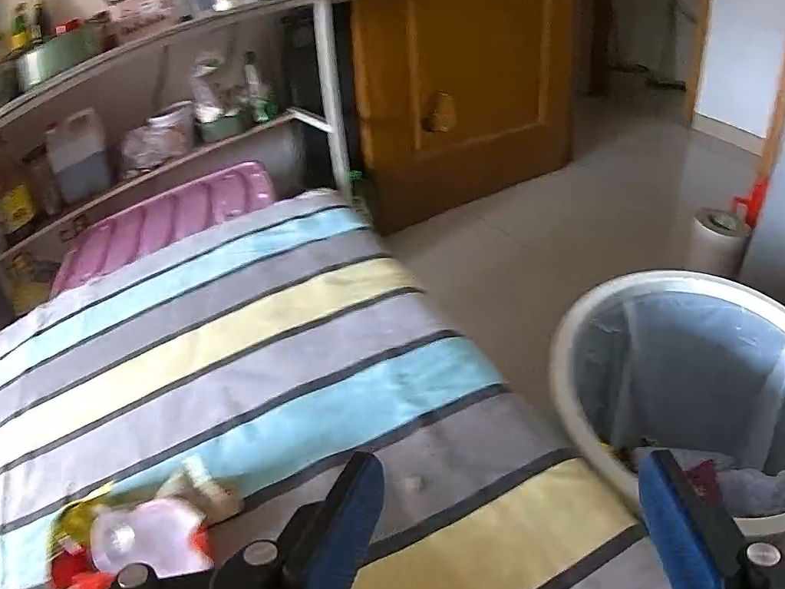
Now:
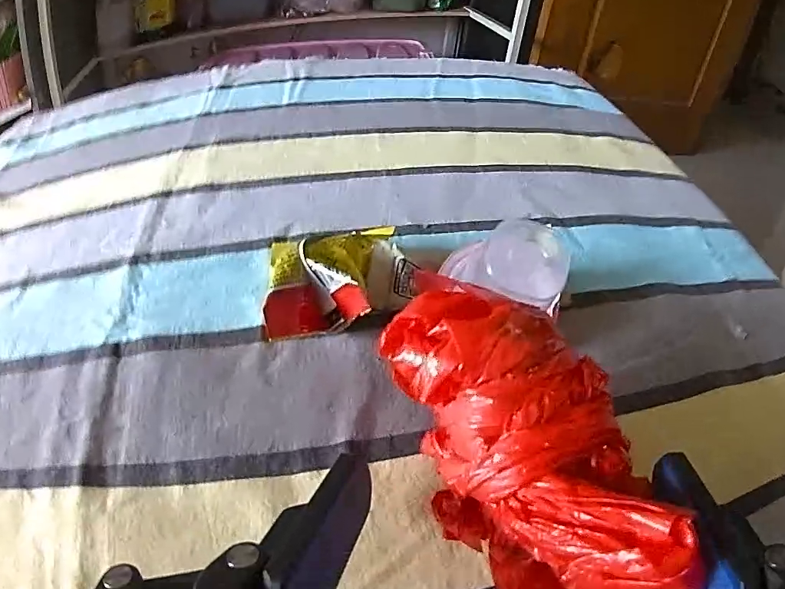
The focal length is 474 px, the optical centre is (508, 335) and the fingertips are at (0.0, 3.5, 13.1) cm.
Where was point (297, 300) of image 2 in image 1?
[70, 560]
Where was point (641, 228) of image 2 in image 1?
[323, 391]
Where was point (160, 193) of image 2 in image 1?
[5, 465]
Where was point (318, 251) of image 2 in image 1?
[66, 524]
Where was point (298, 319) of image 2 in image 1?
[73, 574]
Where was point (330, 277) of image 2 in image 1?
[72, 545]
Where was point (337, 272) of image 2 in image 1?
[74, 540]
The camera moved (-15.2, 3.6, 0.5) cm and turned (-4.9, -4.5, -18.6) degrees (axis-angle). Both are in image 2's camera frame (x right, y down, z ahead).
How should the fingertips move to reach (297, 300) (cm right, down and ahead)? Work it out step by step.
In image 1: (70, 560)
Lens distortion: too large to triangulate
Depth by eye ≈ 14.1 cm
Right of the camera ≈ -6.8 cm
Down from the camera ≈ -1.1 cm
From the fingertips = (right, down, depth) - fingertips = (-6.8, -1.1, 14.1) - (0.0, 3.5, 13.1) = (-6.8, -4.6, 1.0) cm
Would the fingertips close on that exact spot? no
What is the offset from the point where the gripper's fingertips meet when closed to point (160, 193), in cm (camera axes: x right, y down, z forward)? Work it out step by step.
In image 1: (5, 465)
Lens distortion: too large to triangulate
Depth by eye ≈ 19.0 cm
Right of the camera ≈ -18.2 cm
Down from the camera ≈ -7.4 cm
From the fingertips = (right, down, depth) - fingertips = (-18.2, -7.4, 19.0) - (0.0, 3.5, 13.1) = (-18.2, -10.9, 5.9) cm
Would the fingertips close on that exact spot? no
